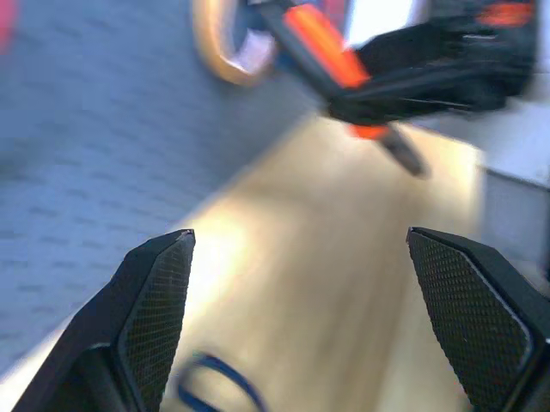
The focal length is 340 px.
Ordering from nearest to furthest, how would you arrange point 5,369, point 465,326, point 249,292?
1. point 465,326
2. point 5,369
3. point 249,292

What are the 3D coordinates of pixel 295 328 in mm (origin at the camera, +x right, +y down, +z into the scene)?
(17, 101, 277)

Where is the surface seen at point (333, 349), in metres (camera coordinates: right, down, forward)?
(0.046, 0.114, 0.266)

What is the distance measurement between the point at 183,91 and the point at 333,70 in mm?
148

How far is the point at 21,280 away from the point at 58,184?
6.6cm

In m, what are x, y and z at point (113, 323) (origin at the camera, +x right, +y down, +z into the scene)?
(-0.029, 0.021, 0.059)

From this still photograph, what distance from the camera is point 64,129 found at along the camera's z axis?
19.7 centimetres

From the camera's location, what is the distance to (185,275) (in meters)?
0.10

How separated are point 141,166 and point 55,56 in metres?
0.10

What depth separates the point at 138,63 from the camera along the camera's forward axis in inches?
8.90

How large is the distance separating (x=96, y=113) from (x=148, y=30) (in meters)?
0.07

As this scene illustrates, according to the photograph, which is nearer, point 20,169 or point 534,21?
point 534,21

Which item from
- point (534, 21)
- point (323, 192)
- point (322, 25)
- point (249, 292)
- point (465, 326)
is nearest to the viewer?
point (465, 326)

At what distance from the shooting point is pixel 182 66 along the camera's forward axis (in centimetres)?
26.3

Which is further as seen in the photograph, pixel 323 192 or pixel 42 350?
pixel 323 192

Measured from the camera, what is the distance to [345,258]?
1.127 feet

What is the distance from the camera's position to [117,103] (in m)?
0.22

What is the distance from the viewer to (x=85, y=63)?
0.19 m

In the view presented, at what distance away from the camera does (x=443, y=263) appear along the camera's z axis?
3.35 inches

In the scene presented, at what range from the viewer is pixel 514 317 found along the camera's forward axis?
0.06m

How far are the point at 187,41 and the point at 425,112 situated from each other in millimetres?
190

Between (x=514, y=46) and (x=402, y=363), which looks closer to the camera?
(x=514, y=46)

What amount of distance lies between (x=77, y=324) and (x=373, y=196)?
410mm
